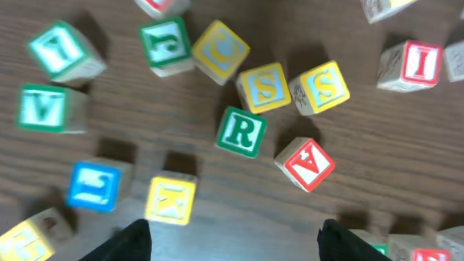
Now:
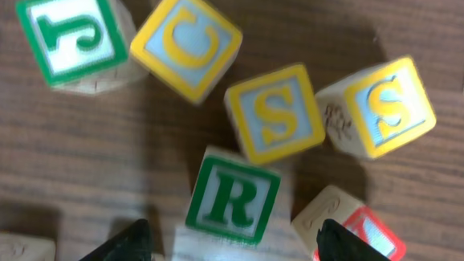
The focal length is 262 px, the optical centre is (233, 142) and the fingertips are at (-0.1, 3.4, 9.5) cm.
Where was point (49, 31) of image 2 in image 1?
[154, 41]
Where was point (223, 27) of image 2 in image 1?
[239, 43]
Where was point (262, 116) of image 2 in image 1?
[258, 87]
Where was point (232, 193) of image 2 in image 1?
[241, 127]
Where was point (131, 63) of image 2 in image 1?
[192, 58]
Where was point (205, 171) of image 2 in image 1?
[227, 116]
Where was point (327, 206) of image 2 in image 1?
[293, 145]
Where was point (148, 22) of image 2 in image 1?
[202, 38]
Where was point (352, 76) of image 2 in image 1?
[307, 71]
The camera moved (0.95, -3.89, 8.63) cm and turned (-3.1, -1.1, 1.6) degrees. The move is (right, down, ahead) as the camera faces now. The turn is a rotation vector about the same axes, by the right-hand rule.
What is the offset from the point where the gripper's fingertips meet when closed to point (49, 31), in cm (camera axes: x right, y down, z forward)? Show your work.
In image 1: (154, 41)
Lens distortion: small
Without the rotation = (154, 41) rotated by (3.1, 1.1, -1.6) degrees = (155, 27)
Disparity in x = 155 − 49 = 106 px
Pixels from centre = 155 − 233 = -78 px
Depth = (focal length × move right − pixels from centre × move ahead) ÷ disparity = (262 × 0.95 − (-78) × 8.63) ÷ 106 = (248.9 − (-673.14)) ÷ 106 = 922.04 ÷ 106 = 8.7 cm
Right of the camera = (x − centre x) × depth ÷ focal length = (49 − 233) × 8.7 ÷ 262 = -6.1 cm
Down from the camera = (y − centre y) × depth ÷ focal length = (31 − 142) × 8.7 ÷ 262 = -3.7 cm
From the fingertips = (right, down, depth) − fingertips = (-6.1, -3.7, 8.7) − (-0.1, 3.4, 9.5) = (-6.0, -7.1, -0.8) cm
Between the fingers? no
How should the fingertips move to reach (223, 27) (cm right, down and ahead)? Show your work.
In image 1: (239, 43)
Lens distortion: small
Without the rotation = (239, 43) rotated by (3.1, 1.1, -1.6) degrees = (241, 26)
Disparity in x = 241 − 223 = 18 px
Pixels from centre = 241 − 233 = 8 px
Depth = (focal length × move right − pixels from centre × move ahead) ÷ disparity = (262 × 0.95 − 8 × 8.63) ÷ 18 = (248.9 − 69.04) ÷ 18 = 179.86 ÷ 18 = 10.0 cm
Right of the camera = (x − centre x) × depth ÷ focal length = (223 − 233) × 10.0 ÷ 262 = -0.4 cm
Down from the camera = (y − centre y) × depth ÷ focal length = (27 − 142) × 10.0 ÷ 262 = -4.4 cm
From the fingertips = (right, down, depth) − fingertips = (-0.4, -4.4, 10.0) − (-0.1, 3.4, 9.5) = (-0.3, -7.8, 0.5) cm
Between the fingers? no
